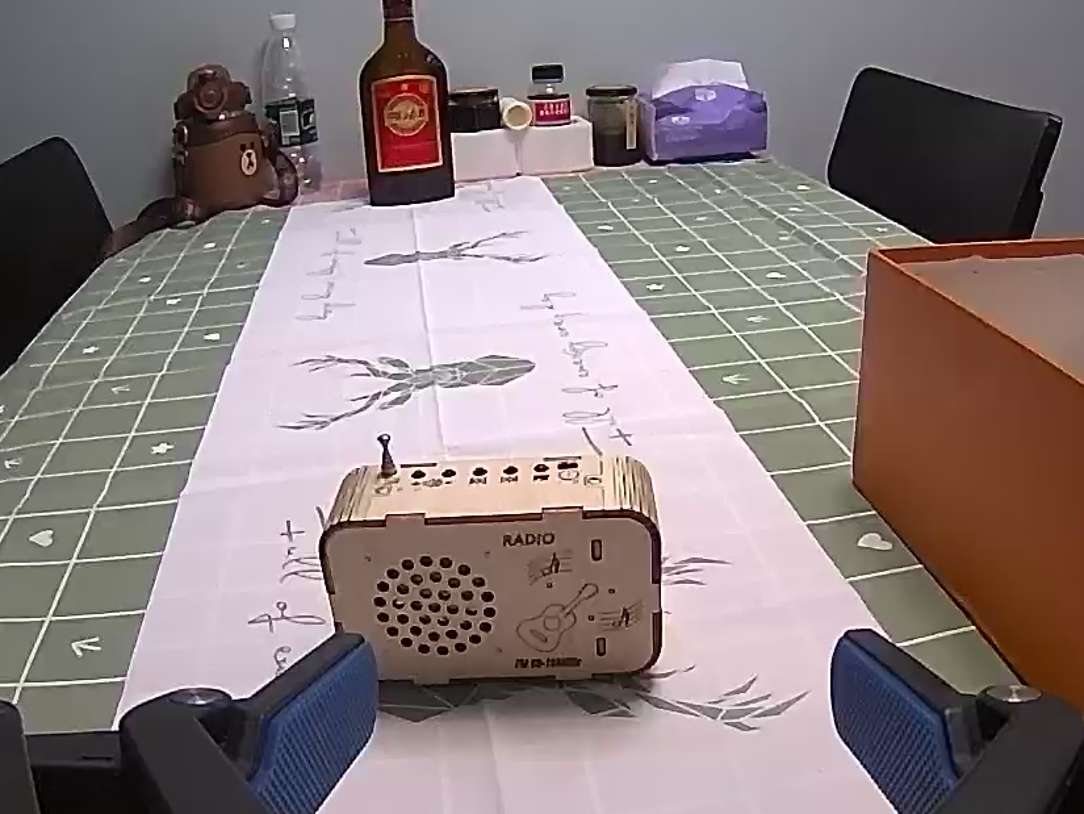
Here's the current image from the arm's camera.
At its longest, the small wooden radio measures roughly 11.6 cm.
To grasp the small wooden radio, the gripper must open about 8.0 cm.
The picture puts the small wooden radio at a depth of 32.4 cm.
